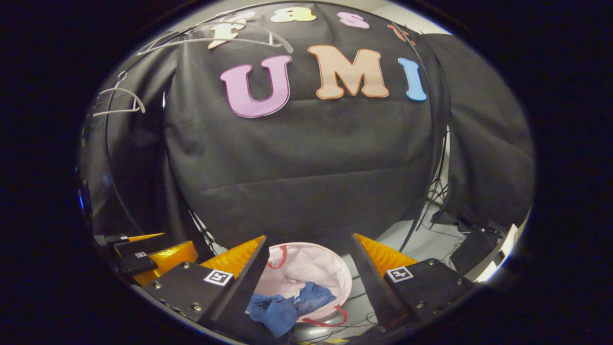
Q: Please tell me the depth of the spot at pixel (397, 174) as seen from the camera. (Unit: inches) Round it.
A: 27
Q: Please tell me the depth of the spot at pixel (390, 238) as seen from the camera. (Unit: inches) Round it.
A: 40
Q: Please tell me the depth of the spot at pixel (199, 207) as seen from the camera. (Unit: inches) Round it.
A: 24
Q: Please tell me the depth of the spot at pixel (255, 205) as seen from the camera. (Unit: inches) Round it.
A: 25
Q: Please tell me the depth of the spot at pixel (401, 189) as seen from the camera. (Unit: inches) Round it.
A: 29
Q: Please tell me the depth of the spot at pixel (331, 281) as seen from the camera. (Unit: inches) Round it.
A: 16
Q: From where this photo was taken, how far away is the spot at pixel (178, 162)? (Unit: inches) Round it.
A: 19
